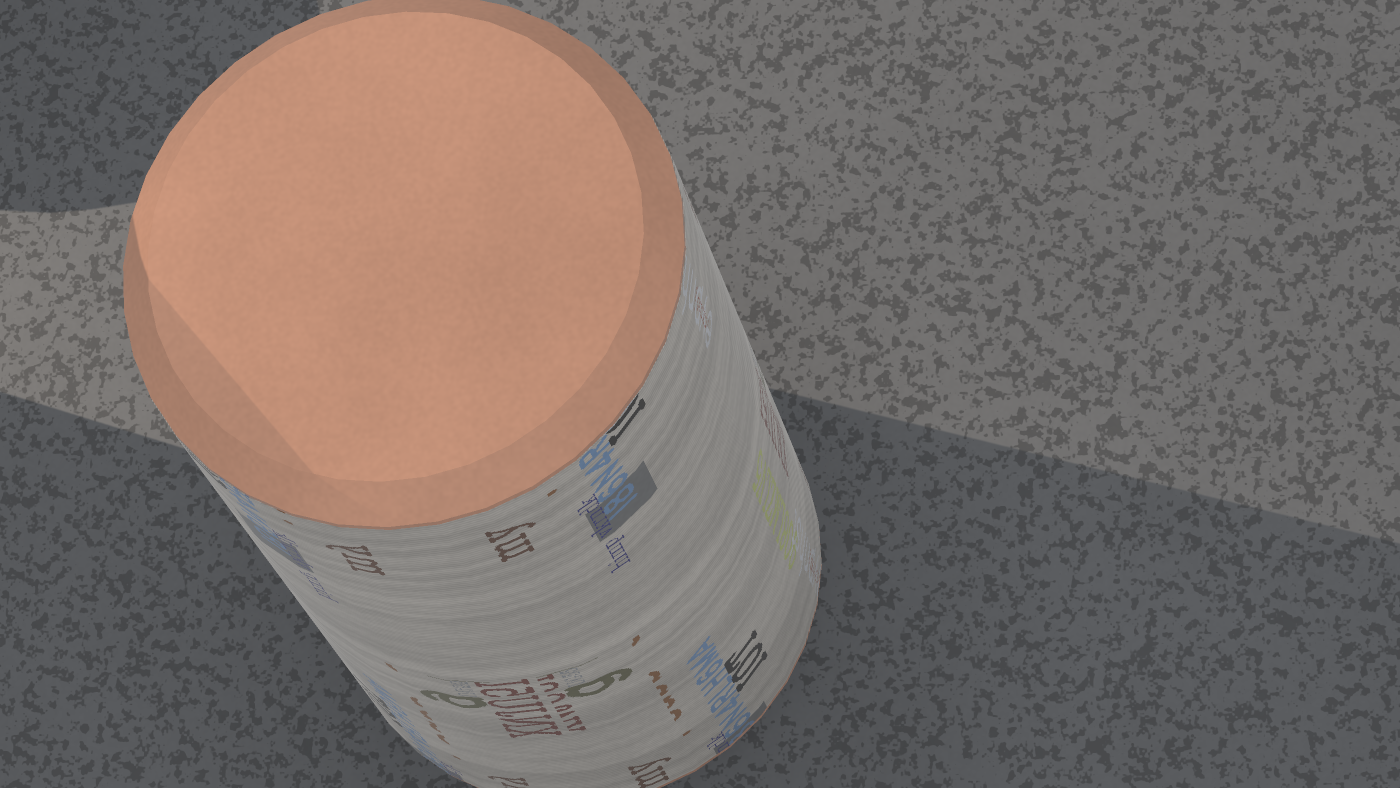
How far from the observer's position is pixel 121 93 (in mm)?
733

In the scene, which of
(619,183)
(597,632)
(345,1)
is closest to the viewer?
(619,183)

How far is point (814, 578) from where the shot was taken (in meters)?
0.680

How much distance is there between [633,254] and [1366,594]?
0.145 metres

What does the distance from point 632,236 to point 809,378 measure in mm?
125

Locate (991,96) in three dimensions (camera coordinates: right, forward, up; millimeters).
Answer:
(41, 711, 41)

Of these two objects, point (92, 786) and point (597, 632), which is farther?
point (92, 786)

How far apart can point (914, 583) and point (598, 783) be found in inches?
2.06

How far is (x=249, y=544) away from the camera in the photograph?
0.705 metres

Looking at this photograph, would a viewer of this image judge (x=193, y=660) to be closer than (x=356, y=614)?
No

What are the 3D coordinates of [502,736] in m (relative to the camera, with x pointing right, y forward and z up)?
(-0.025, 0.651, -0.044)

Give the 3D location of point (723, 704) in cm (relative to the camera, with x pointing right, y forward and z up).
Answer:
(0.3, 66.6, -4.1)

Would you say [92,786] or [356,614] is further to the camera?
[92,786]

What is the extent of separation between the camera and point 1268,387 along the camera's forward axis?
2.262 ft

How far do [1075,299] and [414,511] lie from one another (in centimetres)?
15.2

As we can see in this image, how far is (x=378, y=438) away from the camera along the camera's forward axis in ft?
1.885

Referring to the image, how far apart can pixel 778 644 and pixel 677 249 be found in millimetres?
103

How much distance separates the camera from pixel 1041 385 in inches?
27.35

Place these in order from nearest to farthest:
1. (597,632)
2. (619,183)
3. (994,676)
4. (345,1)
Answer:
1. (619,183)
2. (597,632)
3. (994,676)
4. (345,1)

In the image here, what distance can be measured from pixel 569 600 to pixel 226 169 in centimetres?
6.7

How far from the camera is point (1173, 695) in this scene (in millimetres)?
676

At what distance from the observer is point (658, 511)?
603 mm

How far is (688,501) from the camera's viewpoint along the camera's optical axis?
610mm
